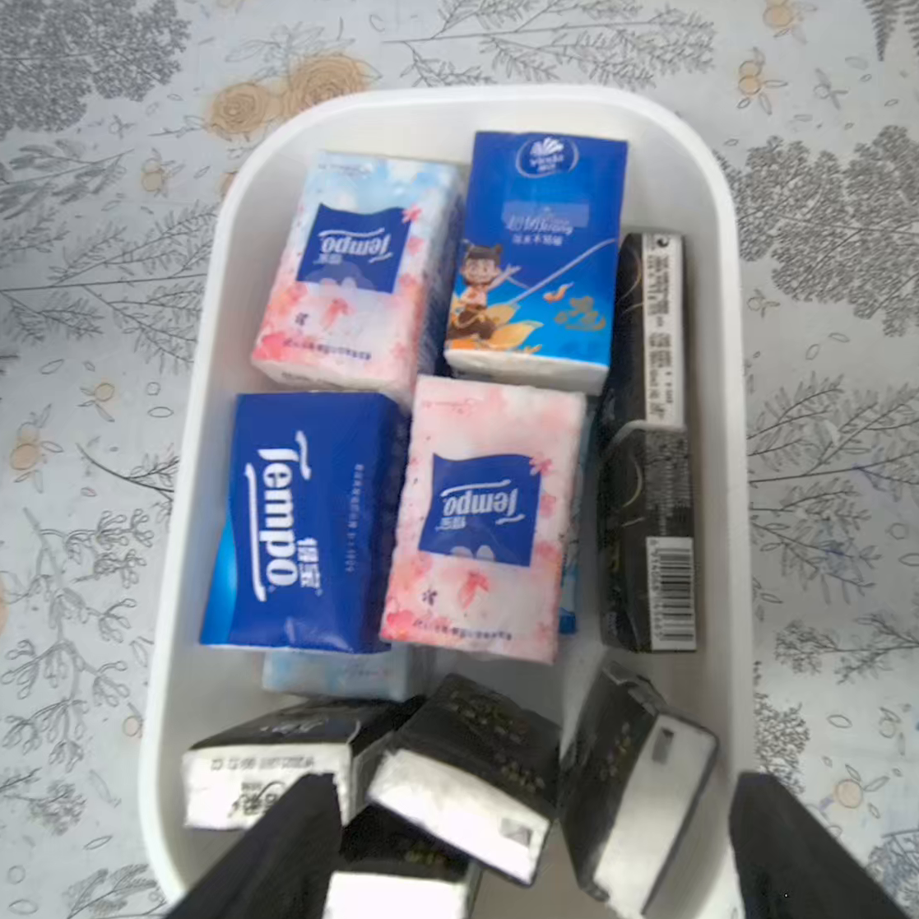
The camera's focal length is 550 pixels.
**Question:** My fingers vs the dark blue packet located at 314,445: how far apart, left to right in cm? Round it. Leave out the unit. Use signs: + is left.
**Answer:** +7

**Question:** Estimate how far from the lens the dark blue packet located at 314,445 is. [cm] Round it. Leave out the unit.
**Answer:** 16

